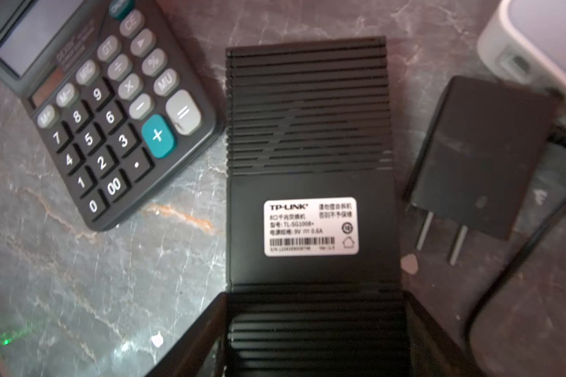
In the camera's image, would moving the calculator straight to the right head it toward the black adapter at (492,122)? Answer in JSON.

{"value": "yes"}

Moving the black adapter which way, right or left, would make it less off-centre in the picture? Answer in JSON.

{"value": "left"}

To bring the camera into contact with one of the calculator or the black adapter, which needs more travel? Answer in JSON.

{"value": "the calculator"}

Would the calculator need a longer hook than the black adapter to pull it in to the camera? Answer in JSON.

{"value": "yes"}

